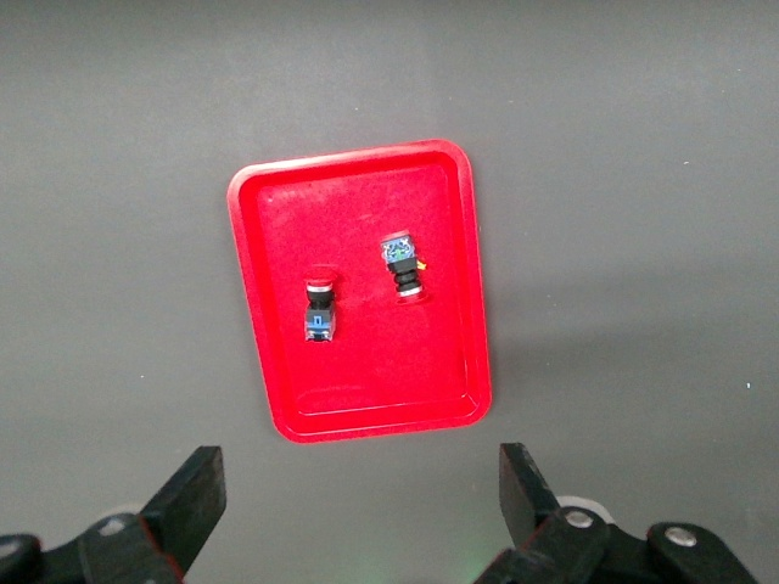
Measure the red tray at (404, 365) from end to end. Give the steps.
Actual size ≈ 33.2 cm
Endpoints: (344, 153), (384, 434)
Size in pixels = sqrt((384 - 344)^2 + (434 - 153)^2) = 284 px
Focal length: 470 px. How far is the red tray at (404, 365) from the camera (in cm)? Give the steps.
Distance = focal length * actual size / size in pixels = 470 * 33.2 / 284 = 54.9 cm
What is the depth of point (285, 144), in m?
0.523
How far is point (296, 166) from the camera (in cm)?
50.8
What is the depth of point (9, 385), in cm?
59.4
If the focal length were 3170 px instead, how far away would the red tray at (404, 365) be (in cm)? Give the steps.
Distance = focal length * actual size / size in pixels = 3170 * 33.2 / 284 = 370.6 cm
